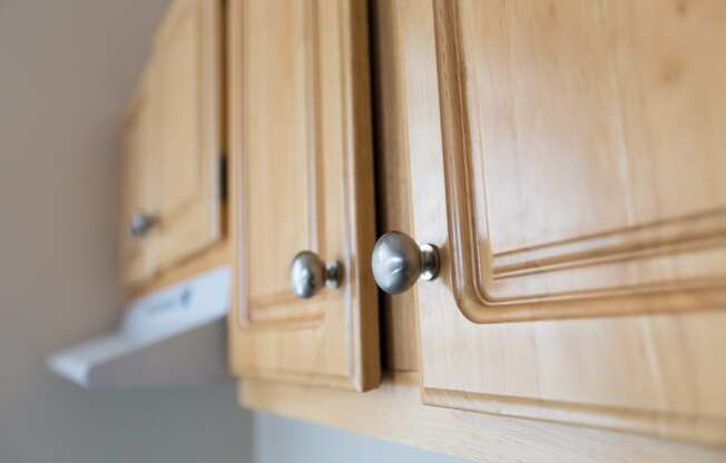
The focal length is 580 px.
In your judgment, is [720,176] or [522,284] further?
[522,284]

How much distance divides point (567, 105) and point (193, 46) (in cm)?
80

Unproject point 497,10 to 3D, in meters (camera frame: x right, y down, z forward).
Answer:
(0.07, -0.12, 0.32)

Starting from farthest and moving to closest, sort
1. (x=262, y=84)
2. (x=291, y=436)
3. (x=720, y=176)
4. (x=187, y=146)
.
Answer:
1. (x=291, y=436)
2. (x=187, y=146)
3. (x=262, y=84)
4. (x=720, y=176)

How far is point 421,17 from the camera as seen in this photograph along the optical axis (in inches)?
15.2

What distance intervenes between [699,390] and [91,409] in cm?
143

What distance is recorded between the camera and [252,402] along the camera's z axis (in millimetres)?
738

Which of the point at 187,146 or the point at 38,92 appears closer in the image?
the point at 187,146

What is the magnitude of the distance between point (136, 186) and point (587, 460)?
1.23 meters

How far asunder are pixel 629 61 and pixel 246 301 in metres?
0.51

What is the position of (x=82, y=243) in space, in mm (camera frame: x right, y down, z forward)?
(-707, 30, 1469)

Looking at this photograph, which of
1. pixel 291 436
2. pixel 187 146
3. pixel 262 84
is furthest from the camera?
pixel 291 436

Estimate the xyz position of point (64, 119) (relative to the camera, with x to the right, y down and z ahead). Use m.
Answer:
(-0.77, -0.29, 1.50)

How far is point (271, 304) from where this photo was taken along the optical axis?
614 mm

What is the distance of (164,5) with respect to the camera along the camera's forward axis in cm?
166

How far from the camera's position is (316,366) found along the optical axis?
50 cm

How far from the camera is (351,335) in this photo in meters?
0.46

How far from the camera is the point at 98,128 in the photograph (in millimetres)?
1528

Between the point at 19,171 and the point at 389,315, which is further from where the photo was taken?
the point at 19,171

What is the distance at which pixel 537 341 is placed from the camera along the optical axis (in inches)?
11.2

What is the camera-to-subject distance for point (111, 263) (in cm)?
149

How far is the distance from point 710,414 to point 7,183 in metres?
1.57

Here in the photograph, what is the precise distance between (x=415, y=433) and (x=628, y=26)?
32 centimetres
